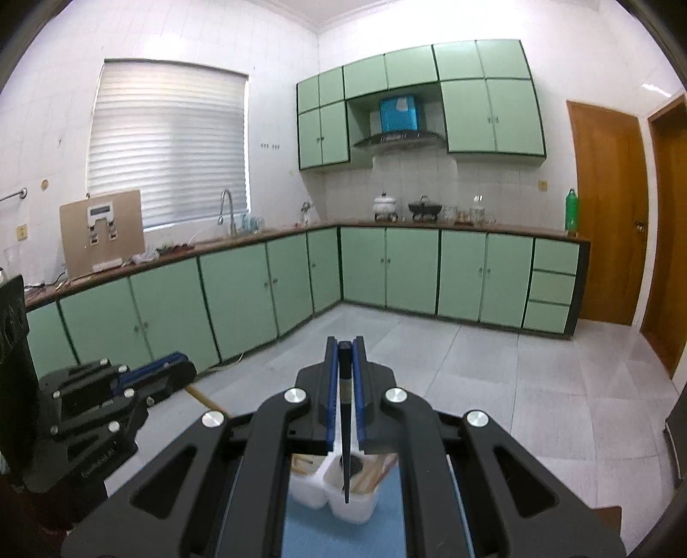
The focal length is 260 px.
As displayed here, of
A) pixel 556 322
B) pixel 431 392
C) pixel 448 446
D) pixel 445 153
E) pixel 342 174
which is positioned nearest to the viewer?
pixel 448 446

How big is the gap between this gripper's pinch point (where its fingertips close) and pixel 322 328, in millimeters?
1969

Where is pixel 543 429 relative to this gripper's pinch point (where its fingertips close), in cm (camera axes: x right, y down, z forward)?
(92.5, 65.0, 68.2)

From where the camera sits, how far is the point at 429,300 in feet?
6.705

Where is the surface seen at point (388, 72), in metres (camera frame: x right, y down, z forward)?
(0.381, -1.791, 1.711)

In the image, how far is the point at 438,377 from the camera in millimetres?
1357

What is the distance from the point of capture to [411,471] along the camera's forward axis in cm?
5.2

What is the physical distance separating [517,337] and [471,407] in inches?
34.84

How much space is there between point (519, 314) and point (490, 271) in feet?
1.309

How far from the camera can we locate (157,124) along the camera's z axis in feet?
4.256

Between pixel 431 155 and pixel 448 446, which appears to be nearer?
pixel 448 446

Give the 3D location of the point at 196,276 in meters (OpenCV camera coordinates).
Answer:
(-0.829, -0.026, 1.308)

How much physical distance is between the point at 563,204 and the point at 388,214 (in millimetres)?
1621

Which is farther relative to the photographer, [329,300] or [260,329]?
[329,300]

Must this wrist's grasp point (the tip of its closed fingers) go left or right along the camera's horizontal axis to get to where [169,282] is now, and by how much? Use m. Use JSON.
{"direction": "left", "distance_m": 0.926}

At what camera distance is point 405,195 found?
95.82 inches

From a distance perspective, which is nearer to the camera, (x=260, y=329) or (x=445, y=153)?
(x=260, y=329)

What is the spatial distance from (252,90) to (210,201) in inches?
46.01

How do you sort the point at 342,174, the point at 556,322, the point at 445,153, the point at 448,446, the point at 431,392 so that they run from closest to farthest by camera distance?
the point at 448,446 < the point at 431,392 < the point at 556,322 < the point at 445,153 < the point at 342,174

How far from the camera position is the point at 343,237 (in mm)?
2350

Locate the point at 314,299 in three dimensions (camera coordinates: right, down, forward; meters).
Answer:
(-0.250, 0.154, 2.171)

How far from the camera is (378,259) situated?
221.2 cm

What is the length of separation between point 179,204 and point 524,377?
8.443 feet

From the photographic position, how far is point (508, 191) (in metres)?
1.868

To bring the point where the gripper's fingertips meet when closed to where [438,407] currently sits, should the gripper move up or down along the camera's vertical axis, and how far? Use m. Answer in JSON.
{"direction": "down", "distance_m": 0.581}

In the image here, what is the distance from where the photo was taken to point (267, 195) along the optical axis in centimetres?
227.8

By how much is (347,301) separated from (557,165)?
7.833ft
